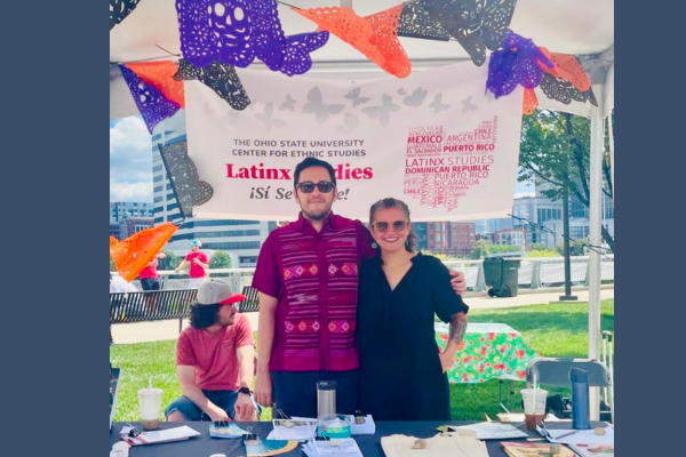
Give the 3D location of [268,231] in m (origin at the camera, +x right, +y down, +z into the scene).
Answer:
(-0.36, 0.01, 3.18)

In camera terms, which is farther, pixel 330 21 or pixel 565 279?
pixel 565 279

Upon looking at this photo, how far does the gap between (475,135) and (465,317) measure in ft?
2.85

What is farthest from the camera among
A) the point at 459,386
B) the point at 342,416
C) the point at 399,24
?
the point at 459,386

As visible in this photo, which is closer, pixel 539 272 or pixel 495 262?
pixel 495 262

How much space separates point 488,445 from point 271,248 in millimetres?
1327

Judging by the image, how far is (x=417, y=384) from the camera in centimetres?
297

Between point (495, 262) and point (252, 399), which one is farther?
point (495, 262)

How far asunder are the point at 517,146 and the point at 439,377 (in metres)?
1.16

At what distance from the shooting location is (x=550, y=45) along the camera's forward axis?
318cm

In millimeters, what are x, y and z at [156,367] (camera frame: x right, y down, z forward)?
(-1381, 1026, 4926)

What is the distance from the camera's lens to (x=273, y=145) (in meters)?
3.20

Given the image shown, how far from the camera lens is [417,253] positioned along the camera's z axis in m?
3.06

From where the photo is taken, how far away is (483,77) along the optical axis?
318cm

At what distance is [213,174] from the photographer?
323cm

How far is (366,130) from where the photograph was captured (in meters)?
3.22

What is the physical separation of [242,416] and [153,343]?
1.69 metres

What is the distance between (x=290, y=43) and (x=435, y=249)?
3.79 ft

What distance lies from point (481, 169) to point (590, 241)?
2.22 feet

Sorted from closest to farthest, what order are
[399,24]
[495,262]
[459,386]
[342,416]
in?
[342,416] → [399,24] → [495,262] → [459,386]

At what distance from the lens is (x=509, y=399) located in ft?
16.4

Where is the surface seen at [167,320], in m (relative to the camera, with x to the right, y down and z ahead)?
(-0.99, 0.52, 3.74)

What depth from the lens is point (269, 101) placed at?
3.21 metres
